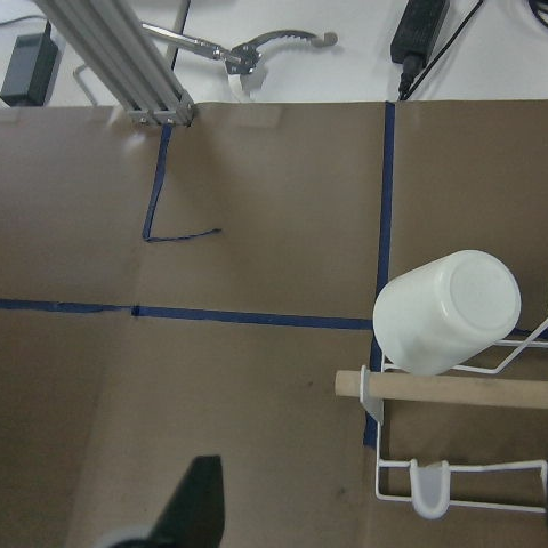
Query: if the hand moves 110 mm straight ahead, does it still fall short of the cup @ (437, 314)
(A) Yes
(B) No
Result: (A) Yes
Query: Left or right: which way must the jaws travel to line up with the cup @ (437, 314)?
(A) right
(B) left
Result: (A) right
